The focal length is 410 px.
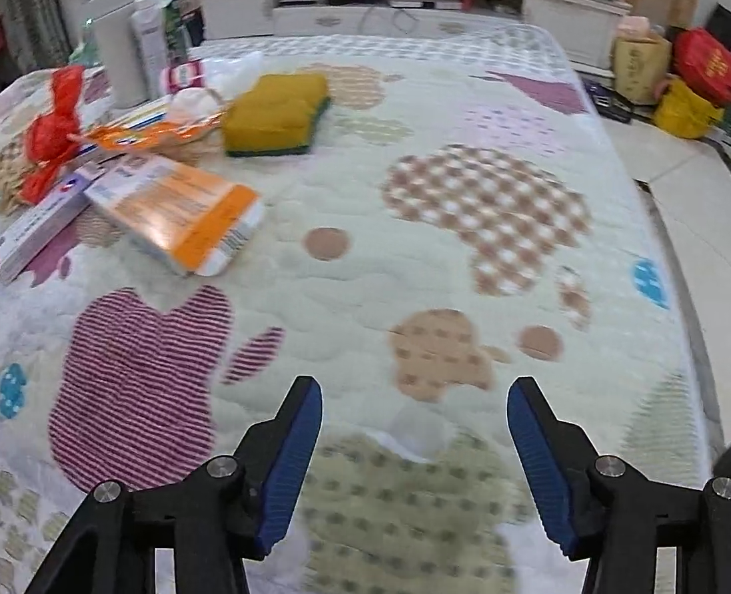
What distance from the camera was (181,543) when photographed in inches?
2.25

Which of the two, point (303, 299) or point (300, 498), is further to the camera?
point (303, 299)

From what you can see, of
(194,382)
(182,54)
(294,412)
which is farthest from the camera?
(182,54)

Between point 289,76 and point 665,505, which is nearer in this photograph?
point 665,505

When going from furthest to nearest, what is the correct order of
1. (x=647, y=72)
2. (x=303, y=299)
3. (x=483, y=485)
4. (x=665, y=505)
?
(x=647, y=72) → (x=303, y=299) → (x=483, y=485) → (x=665, y=505)

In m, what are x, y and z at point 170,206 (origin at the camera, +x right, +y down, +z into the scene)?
(-0.114, -0.051, 0.217)

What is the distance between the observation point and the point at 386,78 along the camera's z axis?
0.371 metres

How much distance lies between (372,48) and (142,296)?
40.6 cm

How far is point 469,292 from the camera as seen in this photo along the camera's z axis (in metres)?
0.200

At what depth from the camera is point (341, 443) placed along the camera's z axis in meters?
0.157

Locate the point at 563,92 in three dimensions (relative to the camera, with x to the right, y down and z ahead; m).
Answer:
(0.204, -0.216, 0.357)

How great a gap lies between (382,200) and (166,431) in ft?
0.582

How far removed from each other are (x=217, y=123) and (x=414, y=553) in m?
0.286

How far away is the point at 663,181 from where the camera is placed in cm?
106.8

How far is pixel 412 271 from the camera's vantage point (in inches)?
8.33

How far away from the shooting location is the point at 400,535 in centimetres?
13.2

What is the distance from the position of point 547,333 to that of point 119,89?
0.502 metres

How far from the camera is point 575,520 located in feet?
0.203

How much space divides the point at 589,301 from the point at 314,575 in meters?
0.182

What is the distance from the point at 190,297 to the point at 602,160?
309mm

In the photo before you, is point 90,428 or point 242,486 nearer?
point 242,486

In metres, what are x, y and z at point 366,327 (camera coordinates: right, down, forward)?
(0.001, 0.014, 0.191)

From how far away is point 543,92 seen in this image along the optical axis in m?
0.354
